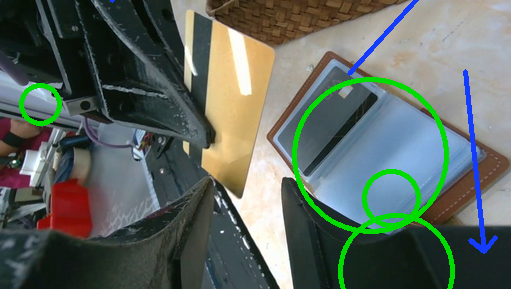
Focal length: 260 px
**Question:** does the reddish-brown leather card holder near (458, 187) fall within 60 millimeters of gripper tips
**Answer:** nope

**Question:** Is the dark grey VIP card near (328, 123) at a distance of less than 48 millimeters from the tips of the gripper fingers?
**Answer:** nope

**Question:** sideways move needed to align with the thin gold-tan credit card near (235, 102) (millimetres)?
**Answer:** The side-to-side move that centers the gripper on the thin gold-tan credit card near (235, 102) is 5 millimeters left.

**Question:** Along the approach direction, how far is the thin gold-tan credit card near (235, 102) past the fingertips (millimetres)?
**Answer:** The approach depth from the fingertips to the thin gold-tan credit card near (235, 102) is about 12 millimeters.

